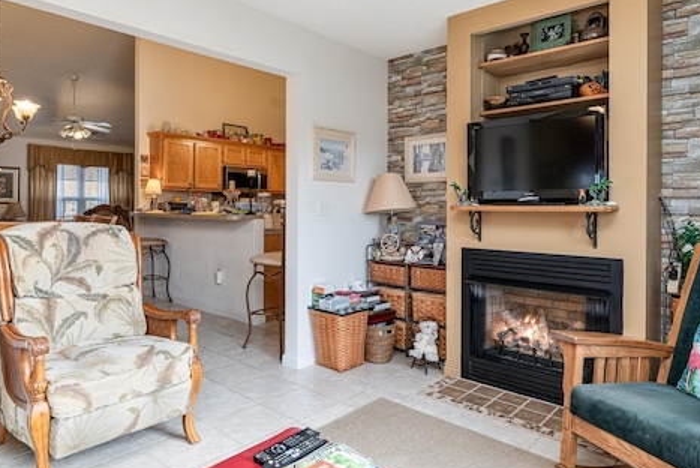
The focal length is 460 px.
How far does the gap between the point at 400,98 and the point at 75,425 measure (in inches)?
132

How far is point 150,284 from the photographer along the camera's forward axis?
5922mm

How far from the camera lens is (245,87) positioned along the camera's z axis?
694cm

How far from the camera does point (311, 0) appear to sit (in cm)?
295

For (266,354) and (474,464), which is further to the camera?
(266,354)

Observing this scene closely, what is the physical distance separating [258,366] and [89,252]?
1.52 metres

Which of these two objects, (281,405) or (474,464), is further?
(281,405)

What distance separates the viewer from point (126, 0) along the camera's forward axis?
2.46 meters

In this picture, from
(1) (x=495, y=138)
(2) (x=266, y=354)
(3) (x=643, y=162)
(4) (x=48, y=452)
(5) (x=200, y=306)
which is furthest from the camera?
(5) (x=200, y=306)

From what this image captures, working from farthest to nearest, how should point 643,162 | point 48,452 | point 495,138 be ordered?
point 495,138 → point 643,162 → point 48,452

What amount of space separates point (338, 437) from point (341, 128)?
231 centimetres

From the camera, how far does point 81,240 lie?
2.55 meters

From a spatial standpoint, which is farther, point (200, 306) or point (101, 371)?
point (200, 306)

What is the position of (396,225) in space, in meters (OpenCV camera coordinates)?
(0.41, -0.08, 4.08)

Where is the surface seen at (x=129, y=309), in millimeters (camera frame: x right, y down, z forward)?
(-1243, 422, 2627)

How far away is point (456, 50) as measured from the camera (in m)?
3.20

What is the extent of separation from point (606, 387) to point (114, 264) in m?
2.55

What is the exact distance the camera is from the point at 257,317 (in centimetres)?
476

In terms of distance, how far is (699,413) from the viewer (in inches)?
69.9

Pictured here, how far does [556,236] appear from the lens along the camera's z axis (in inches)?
113

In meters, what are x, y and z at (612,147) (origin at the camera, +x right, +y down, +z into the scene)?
(1.50, -0.50, 2.61)

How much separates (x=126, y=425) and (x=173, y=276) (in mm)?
3782

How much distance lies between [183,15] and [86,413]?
2190 mm
